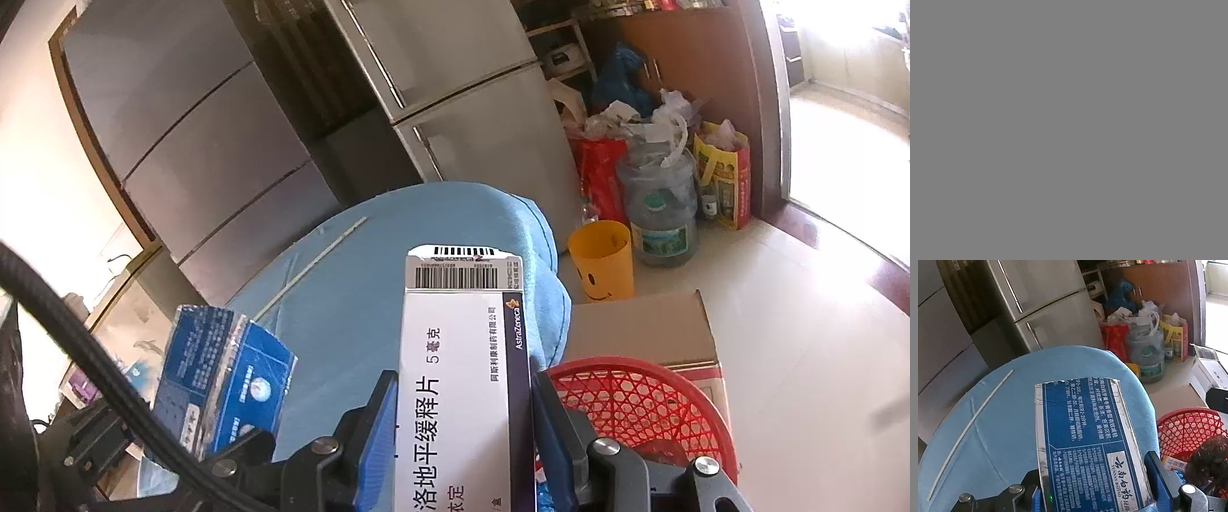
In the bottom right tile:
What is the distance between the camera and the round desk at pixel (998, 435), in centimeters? Looks like 40.9 cm.
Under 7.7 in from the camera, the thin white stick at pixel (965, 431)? no
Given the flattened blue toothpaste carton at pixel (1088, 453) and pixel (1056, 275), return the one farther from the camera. Probably pixel (1056, 275).
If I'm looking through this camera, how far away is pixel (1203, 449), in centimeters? 26.7 cm.
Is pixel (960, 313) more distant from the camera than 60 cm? yes
